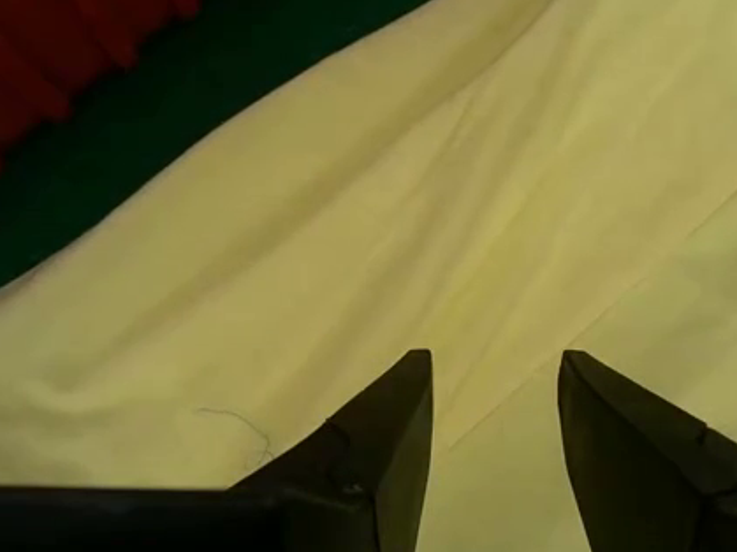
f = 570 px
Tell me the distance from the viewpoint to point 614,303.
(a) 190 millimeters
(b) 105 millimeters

a

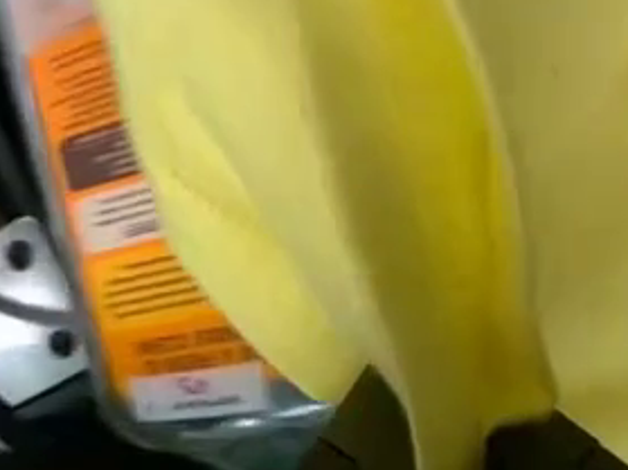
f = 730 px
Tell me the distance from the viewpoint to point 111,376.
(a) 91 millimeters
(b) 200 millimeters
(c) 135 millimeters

b

